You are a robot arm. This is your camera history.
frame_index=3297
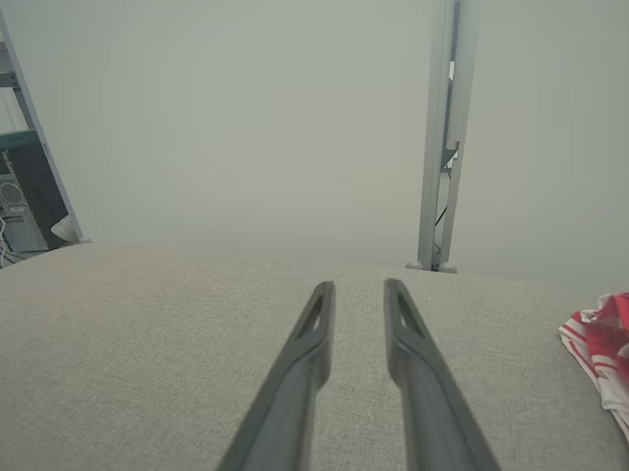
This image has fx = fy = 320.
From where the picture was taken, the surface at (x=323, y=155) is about 70.6 centimeters away.
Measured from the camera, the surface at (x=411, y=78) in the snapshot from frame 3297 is 60.1 centimeters away.
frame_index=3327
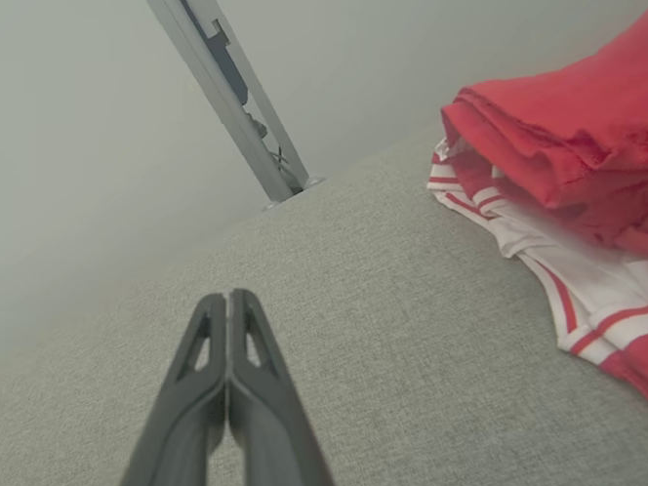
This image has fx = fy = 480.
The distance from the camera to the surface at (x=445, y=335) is 23.7 centimeters.
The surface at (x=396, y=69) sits 70.4 centimeters from the camera.
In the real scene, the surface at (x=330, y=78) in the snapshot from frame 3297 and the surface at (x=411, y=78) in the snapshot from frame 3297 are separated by 15.4 centimeters, point to point.
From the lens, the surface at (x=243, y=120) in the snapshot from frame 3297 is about 73.4 centimeters away.
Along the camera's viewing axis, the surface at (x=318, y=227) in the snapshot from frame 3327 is 37.2 centimeters out.
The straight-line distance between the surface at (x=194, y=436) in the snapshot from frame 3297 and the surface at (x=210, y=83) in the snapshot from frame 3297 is 69.4 centimeters.
